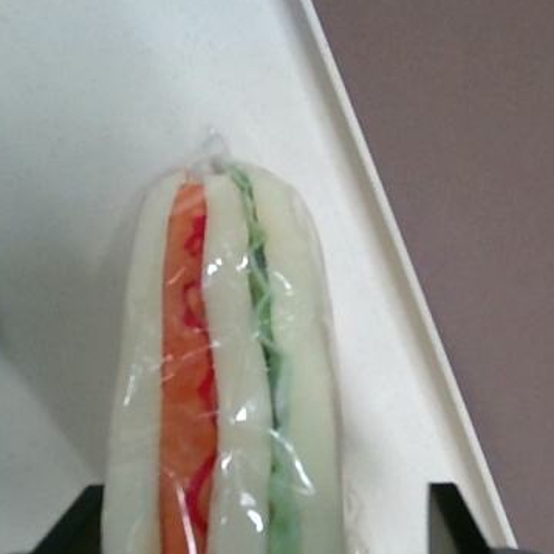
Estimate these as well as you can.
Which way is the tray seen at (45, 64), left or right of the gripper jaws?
left

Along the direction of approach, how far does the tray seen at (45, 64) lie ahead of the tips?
approximately 4.3 cm

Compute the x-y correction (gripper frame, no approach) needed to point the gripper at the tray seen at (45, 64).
7.4 cm left; 11.9 cm up

